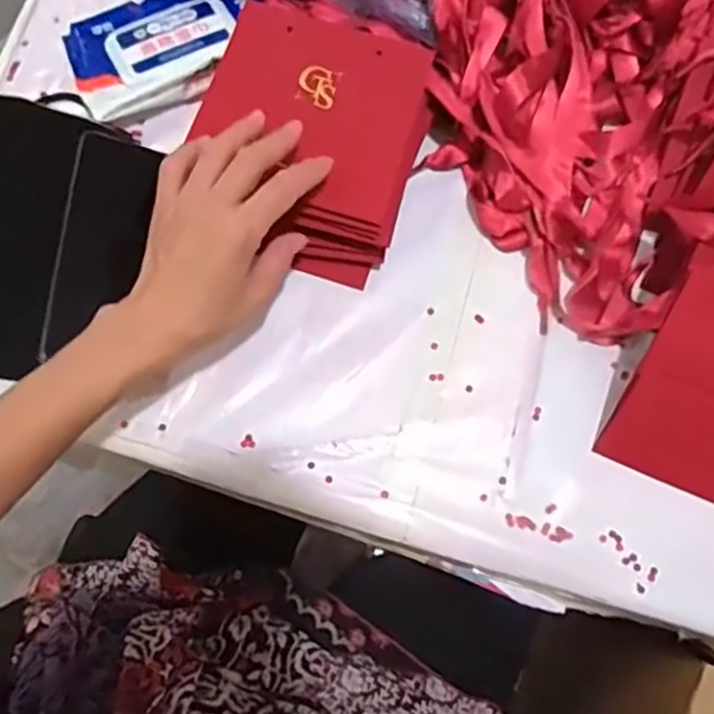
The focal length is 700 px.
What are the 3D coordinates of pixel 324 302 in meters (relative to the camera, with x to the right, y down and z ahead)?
(-0.024, -0.040, 0.500)

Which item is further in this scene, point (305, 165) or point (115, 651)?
point (115, 651)

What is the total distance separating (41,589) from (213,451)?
21.4 cm

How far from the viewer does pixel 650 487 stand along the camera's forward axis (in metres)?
0.482

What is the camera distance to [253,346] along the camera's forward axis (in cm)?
49.4

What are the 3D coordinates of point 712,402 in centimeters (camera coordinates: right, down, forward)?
(22.6, 2.8, 45.7)

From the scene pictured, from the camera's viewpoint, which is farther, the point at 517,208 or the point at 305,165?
the point at 517,208

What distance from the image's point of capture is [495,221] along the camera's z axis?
0.503 metres

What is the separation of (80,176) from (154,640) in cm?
31.9

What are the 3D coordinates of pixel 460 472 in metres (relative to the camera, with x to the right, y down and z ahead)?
(0.070, 0.077, 0.481)

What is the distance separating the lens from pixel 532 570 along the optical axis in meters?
0.468

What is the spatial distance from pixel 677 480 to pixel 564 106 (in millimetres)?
272

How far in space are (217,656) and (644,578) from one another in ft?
0.993

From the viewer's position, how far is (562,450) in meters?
0.486

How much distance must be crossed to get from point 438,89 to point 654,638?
421 mm

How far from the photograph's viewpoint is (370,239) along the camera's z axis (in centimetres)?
46.5

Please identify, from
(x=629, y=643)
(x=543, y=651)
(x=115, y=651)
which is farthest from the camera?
(x=543, y=651)

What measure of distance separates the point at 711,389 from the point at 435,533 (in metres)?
0.199

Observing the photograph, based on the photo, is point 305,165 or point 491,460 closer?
point 305,165

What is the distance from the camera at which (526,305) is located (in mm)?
503

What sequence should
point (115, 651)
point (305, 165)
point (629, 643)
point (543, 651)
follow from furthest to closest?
point (543, 651)
point (629, 643)
point (115, 651)
point (305, 165)

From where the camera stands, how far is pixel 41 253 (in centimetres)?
48.4

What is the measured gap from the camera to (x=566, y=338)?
0.501 metres
